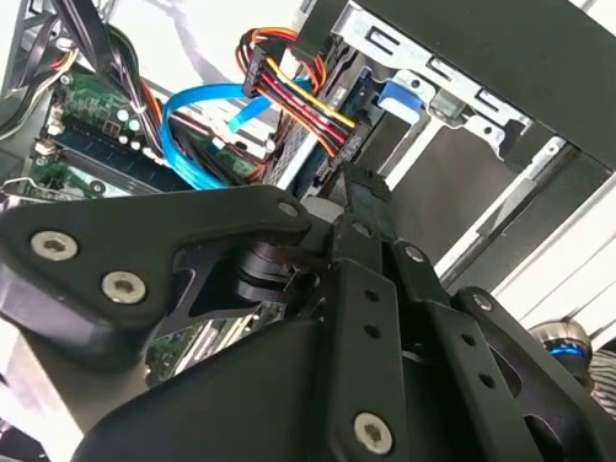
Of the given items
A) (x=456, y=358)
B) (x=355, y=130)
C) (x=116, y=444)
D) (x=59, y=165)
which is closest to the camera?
(x=116, y=444)

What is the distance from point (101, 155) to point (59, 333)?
29.7cm

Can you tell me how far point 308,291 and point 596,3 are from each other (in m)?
0.321

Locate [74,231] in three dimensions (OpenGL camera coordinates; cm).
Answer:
(-3.6, 0.0, -7.6)

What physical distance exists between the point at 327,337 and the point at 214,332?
301 mm

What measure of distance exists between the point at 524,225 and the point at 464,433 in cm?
14.3

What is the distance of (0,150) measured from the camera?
37.6 cm

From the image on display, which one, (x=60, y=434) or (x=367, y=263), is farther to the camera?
(x=367, y=263)

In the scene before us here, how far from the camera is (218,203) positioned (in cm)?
10.1

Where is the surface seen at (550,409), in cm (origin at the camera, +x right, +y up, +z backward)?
(4.9, -3.6, -9.7)

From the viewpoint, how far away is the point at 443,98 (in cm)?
19.3

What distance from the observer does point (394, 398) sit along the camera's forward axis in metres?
0.070

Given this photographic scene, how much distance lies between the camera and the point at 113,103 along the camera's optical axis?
0.342m

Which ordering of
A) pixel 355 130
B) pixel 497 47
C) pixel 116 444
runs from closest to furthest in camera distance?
pixel 116 444 → pixel 497 47 → pixel 355 130

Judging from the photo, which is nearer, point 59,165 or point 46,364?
point 46,364

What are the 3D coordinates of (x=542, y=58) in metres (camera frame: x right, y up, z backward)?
(0.079, 0.058, -0.160)

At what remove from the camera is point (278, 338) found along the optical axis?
0.266ft

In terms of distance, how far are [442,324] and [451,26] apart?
107 millimetres

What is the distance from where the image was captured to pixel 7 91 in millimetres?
194

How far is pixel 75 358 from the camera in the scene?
0.226 feet

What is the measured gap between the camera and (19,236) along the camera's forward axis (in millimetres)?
71

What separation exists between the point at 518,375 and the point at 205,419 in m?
0.071

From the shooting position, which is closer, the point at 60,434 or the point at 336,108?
the point at 60,434
